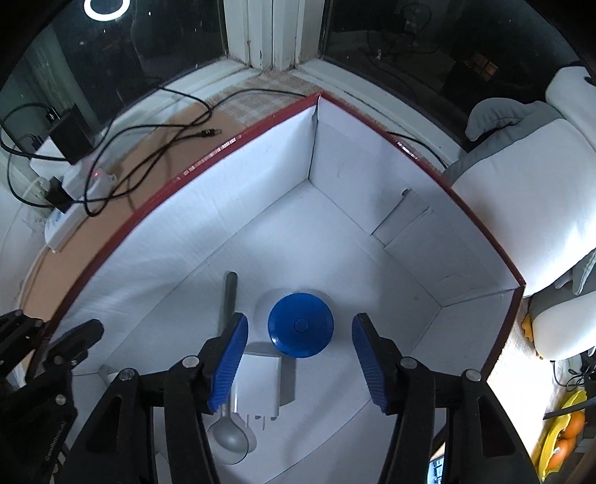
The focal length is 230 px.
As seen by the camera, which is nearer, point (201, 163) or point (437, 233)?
point (201, 163)

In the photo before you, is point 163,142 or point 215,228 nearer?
point 215,228

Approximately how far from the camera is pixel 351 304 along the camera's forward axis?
18.5cm

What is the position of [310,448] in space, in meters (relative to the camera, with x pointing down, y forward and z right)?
(0.159, 0.144, 0.009)

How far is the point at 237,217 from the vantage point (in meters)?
0.176

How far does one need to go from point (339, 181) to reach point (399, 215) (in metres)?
0.057

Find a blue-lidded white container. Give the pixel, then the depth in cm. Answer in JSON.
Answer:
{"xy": [301, 325], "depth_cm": 16.4}

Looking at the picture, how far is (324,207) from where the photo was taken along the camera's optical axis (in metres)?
0.211

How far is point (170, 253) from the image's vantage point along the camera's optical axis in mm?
135

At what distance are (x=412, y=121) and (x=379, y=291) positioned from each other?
24.7 centimetres

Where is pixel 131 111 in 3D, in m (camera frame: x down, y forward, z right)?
(-0.220, 0.221, -0.251)

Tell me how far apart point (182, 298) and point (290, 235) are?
109 mm

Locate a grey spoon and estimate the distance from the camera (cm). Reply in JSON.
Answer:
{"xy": [229, 298], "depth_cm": 17.8}

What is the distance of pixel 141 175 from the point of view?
21.5cm

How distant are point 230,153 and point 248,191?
0.159 feet

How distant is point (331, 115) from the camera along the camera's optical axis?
0.130 m

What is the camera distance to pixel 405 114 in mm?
256

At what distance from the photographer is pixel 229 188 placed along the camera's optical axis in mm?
138

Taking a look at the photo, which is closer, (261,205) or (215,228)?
(215,228)

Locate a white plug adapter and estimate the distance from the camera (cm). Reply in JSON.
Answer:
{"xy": [259, 384], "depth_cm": 14.2}
